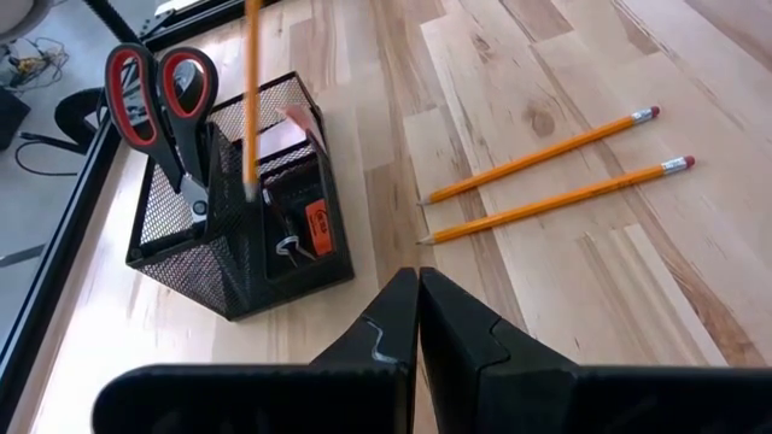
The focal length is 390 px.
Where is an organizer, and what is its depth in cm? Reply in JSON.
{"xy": [208, 258], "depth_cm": 23.9}
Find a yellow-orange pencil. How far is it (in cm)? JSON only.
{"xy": [679, 163], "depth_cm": 25.7}
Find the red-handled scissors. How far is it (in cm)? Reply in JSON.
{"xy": [146, 136], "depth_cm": 26.4}
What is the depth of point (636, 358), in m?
0.211
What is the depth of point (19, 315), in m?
0.356
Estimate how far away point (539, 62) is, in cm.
35.4
